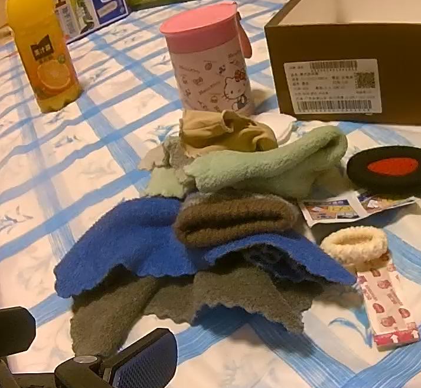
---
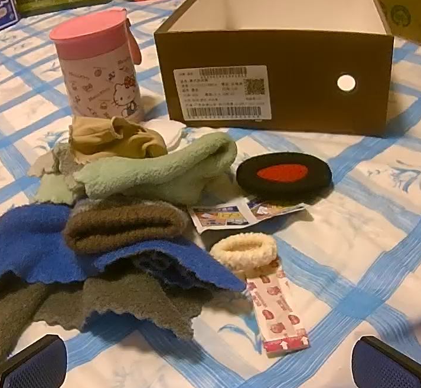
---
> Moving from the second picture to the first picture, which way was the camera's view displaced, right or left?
left
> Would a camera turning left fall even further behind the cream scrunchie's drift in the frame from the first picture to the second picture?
no
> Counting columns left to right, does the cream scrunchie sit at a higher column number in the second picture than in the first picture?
no
